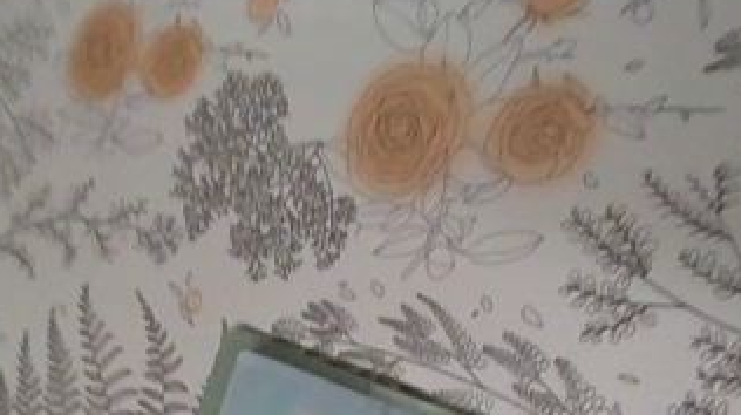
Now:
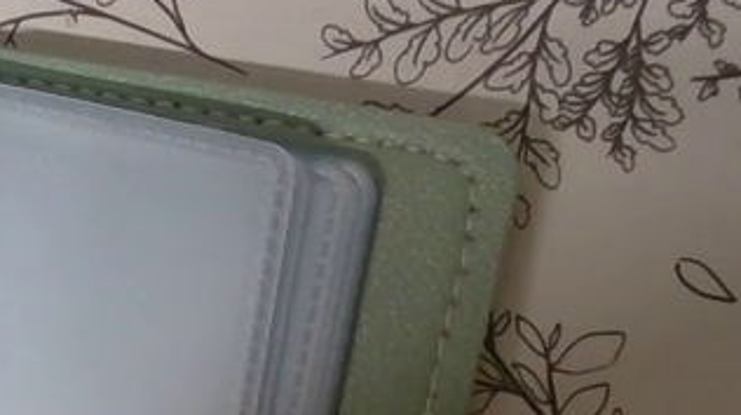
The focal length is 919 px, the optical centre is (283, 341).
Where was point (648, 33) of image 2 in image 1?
out of view
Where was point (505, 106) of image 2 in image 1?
out of view
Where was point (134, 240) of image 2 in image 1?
out of view
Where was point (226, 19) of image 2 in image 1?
out of view
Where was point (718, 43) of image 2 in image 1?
out of view
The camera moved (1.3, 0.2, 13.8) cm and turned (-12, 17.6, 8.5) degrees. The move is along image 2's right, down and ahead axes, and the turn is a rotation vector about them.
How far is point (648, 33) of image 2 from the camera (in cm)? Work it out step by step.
Same point in image 1: out of view, so can't triangulate
Depth ≈ 8.0 cm
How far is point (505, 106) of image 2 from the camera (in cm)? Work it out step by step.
Same point in image 1: out of view, so can't triangulate
Depth ≈ 8.4 cm
